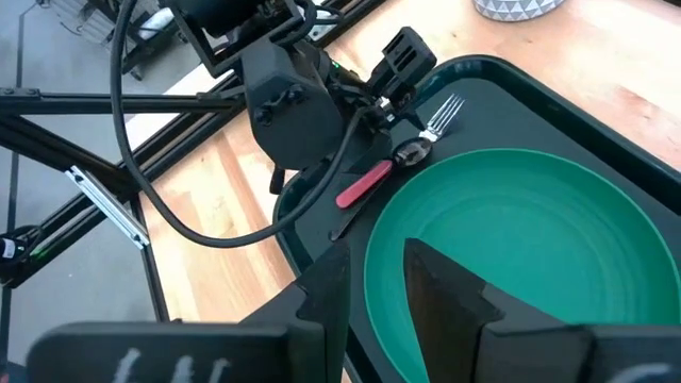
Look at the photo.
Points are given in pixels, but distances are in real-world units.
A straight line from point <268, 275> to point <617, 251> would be 36 cm long.
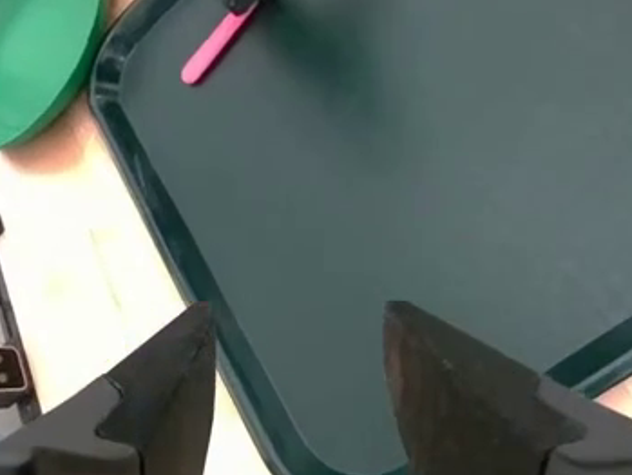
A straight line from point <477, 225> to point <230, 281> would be 17 cm long.
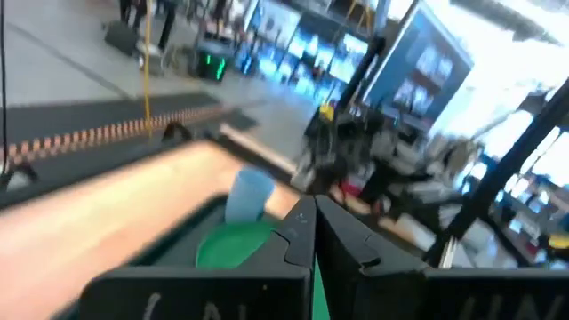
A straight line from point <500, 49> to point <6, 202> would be 505 cm long.
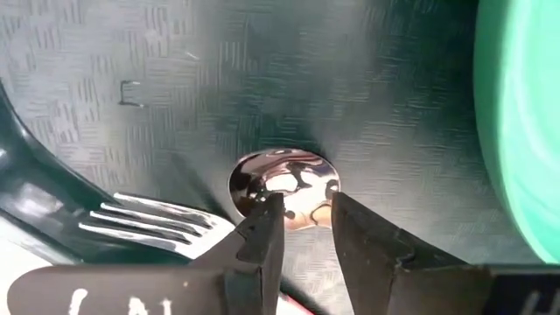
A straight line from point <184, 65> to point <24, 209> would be 9 cm long.
